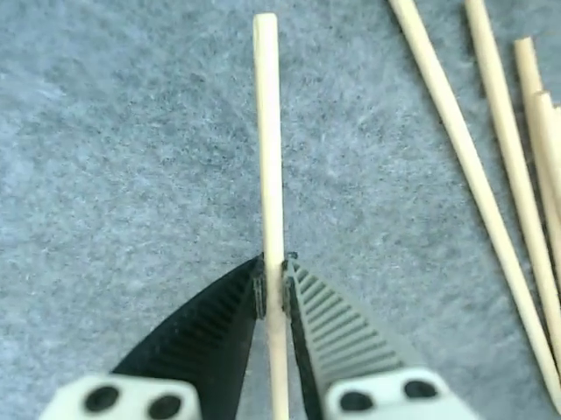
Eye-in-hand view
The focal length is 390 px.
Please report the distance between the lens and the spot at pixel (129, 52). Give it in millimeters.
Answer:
Approx. 128 mm.
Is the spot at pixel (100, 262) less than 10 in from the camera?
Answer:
Yes.
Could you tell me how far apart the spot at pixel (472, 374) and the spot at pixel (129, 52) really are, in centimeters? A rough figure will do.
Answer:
Approx. 18 cm.
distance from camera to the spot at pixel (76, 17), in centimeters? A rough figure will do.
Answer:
Approx. 12 cm.
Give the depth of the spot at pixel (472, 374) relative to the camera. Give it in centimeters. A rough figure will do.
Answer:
Approx. 17 cm.
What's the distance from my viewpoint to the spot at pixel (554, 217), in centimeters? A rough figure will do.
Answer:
Approx. 14 cm.
